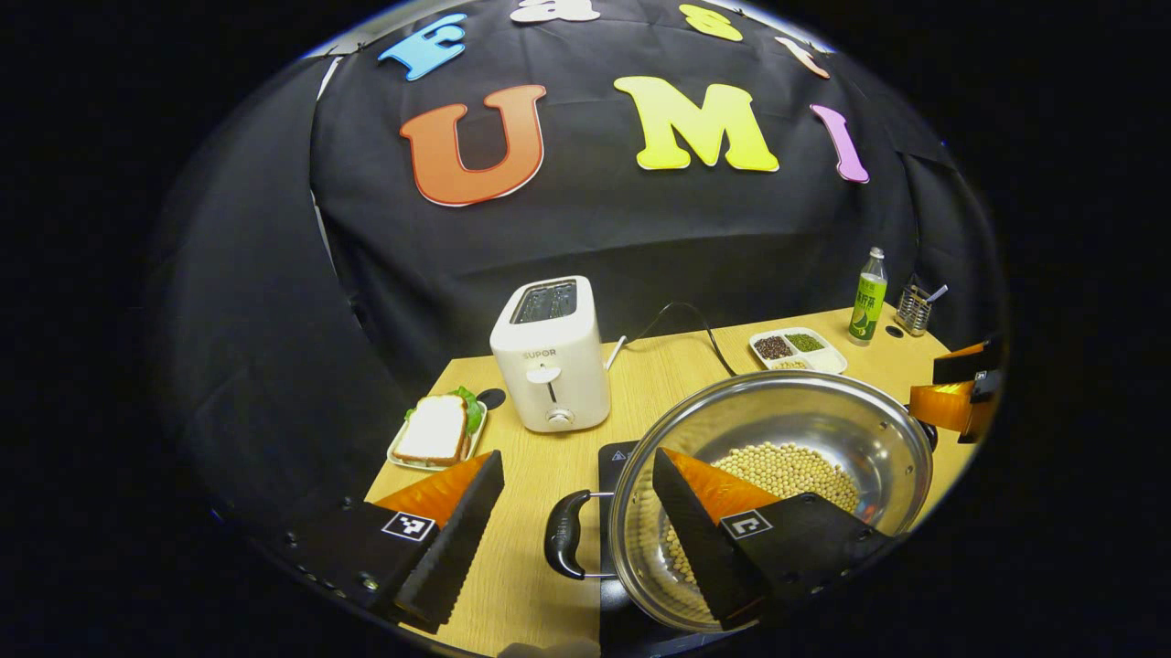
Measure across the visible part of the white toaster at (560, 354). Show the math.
Actual span ≈ 11.1 cm
Edge pixels: (498, 366), (600, 347)
Apparent span = √((600 − 498)² + (366 − 347)²) = 104 px
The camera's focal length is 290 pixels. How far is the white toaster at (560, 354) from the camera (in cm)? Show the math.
Distance from the camera = focal length × actual span / apparent span = 290 × 11.1 / 104 = 31.0 cm
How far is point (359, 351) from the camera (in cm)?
54.0
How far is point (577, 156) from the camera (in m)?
0.444
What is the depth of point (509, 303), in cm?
39.0
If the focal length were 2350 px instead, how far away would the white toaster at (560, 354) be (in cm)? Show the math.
Distance from the camera = focal length × actual span / apparent span = 2350 × 11.1 / 104 = 250.8 cm
